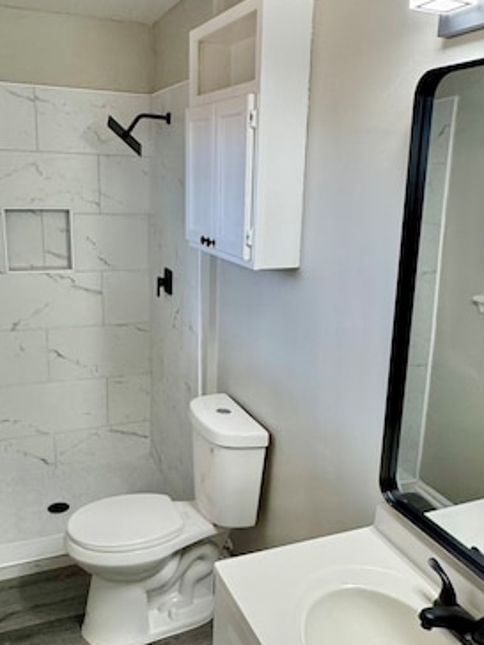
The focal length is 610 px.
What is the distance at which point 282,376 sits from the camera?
6.57 feet

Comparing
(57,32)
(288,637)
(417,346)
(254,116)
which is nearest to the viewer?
(288,637)

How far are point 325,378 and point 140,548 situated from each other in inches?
36.6

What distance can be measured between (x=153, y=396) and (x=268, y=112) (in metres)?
2.03

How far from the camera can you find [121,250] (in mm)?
3225

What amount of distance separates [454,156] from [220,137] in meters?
0.88

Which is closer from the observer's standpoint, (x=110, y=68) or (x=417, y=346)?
(x=417, y=346)

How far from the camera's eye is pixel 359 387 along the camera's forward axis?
1611mm

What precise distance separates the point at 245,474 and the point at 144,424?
1.47 m

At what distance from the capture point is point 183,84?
2.64m

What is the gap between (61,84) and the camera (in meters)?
2.94

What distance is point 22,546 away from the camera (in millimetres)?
2674

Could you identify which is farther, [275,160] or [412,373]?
[275,160]

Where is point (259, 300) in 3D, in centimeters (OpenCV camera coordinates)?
(6, -7, 211)

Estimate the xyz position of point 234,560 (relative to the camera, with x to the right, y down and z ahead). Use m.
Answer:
(-0.01, 0.54, 1.36)

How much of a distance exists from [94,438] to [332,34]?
248 centimetres

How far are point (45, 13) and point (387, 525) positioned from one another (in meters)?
2.65

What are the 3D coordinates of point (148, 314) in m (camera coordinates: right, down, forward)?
(-0.50, -0.04, 3.34)

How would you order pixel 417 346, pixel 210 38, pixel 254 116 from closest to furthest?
pixel 417 346 → pixel 254 116 → pixel 210 38

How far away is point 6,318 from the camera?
309 cm

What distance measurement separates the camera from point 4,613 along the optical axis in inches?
93.7

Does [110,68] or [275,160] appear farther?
[110,68]

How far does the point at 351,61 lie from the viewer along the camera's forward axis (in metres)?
1.56
